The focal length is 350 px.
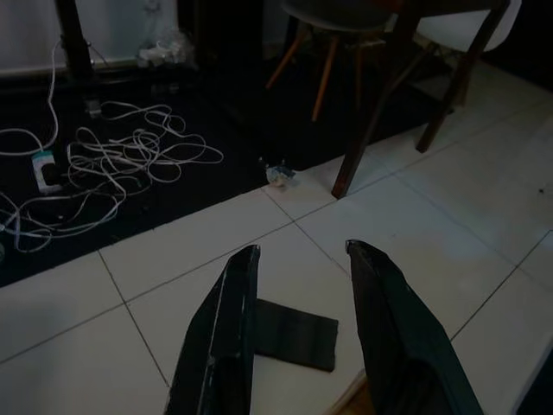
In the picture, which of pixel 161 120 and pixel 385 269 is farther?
pixel 161 120

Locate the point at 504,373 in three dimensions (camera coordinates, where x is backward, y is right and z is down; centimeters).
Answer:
(-85.5, 55.0, 40.5)

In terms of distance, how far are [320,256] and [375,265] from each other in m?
0.95

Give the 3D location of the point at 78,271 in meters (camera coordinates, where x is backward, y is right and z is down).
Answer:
(-0.890, -0.507, 0.163)

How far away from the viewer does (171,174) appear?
1163 mm

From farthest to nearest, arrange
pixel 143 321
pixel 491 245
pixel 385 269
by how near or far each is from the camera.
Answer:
pixel 491 245 → pixel 143 321 → pixel 385 269

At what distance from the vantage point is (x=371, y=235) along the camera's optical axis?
1.11m

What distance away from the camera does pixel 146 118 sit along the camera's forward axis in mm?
1332

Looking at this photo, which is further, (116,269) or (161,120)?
(161,120)

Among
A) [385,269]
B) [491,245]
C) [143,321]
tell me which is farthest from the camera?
[491,245]

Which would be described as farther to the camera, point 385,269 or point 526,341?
point 526,341

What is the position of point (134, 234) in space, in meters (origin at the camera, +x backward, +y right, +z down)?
(-0.983, -0.401, 0.079)

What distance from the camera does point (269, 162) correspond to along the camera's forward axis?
1.16 meters

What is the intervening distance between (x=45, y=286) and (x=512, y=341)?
119.2 centimetres

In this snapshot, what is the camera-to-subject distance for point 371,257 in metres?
0.09

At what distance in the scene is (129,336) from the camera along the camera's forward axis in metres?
0.80

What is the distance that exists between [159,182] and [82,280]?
0.38 m

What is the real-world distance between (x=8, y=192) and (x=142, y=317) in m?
0.58

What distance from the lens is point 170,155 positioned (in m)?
1.22

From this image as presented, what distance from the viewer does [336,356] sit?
2.721 ft

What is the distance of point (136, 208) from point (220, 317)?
3.455ft

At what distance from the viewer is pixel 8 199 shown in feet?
3.26

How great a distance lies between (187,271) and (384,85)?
2.364ft
